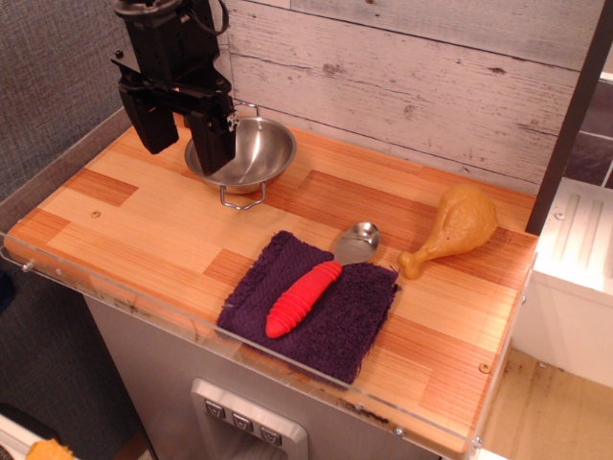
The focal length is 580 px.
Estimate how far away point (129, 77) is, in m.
0.39
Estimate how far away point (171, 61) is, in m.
0.35
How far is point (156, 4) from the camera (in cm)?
32.8
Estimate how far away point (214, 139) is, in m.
0.37
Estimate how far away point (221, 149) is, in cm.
38.9
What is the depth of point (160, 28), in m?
0.33
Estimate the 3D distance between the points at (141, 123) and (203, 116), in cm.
7.0
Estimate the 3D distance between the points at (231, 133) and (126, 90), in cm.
7.5
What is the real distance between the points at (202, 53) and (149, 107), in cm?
6.0
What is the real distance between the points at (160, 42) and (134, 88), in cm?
6.1
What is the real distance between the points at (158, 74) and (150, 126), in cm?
5.9
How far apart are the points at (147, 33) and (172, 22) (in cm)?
1.6
